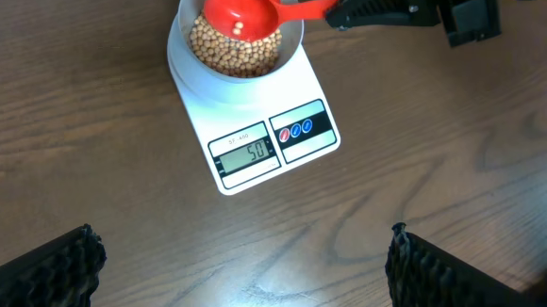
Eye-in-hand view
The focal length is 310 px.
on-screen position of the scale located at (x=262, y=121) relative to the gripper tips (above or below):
Above
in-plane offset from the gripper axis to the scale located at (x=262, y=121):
Right: 16 mm; down: 59 mm
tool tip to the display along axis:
227 mm
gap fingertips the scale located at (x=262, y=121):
251 mm
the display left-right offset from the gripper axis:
Right: 4 mm
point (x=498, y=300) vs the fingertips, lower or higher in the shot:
Lower
